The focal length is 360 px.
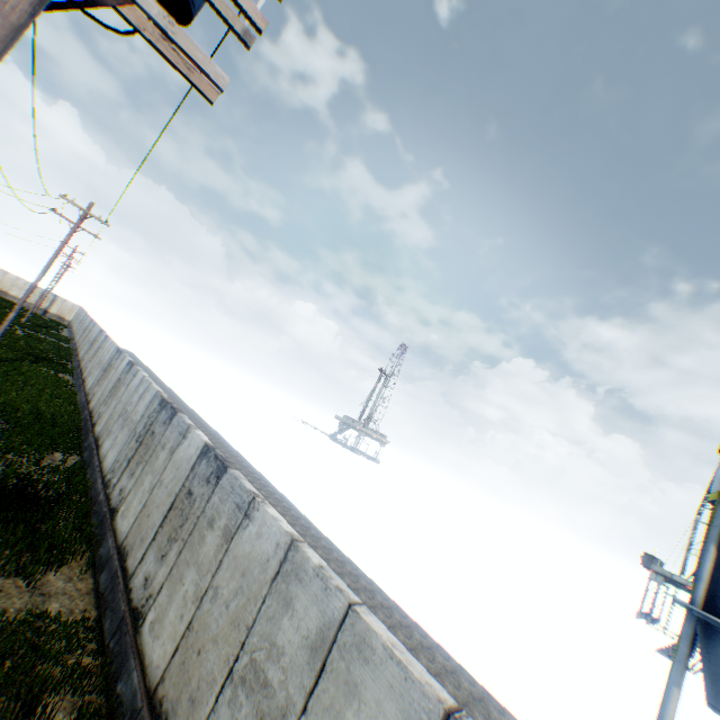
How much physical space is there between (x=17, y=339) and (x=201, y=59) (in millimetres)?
35607

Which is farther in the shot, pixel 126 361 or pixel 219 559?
pixel 126 361

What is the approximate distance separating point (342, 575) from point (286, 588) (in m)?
11.9

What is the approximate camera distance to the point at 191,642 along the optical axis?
4.93 meters

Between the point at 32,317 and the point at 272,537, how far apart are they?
54621mm

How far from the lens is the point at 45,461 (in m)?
11.9

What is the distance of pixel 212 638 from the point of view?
4.71m

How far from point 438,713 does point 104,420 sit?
50.2 feet

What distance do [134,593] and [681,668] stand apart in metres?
19.0

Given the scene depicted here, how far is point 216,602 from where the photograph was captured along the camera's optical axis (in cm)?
497

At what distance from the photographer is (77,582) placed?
7578mm

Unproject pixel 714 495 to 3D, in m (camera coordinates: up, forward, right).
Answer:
(-5.75, 15.26, 15.04)

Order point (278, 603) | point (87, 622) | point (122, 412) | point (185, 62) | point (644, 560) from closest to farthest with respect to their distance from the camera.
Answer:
point (185, 62), point (278, 603), point (87, 622), point (122, 412), point (644, 560)

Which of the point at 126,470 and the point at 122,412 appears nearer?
the point at 126,470

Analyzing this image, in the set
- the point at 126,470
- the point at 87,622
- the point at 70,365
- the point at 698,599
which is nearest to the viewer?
the point at 87,622

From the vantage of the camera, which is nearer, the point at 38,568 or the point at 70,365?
the point at 38,568

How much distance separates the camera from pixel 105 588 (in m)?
7.27

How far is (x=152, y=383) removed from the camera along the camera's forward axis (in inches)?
475

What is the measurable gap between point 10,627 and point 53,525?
297 centimetres

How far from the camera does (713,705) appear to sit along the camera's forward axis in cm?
1316

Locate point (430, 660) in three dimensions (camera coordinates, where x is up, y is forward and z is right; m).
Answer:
(-9.54, 11.41, 2.23)

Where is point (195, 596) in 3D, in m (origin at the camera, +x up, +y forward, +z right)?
(-3.51, 5.33, -2.44)

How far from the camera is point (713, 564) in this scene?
1451cm
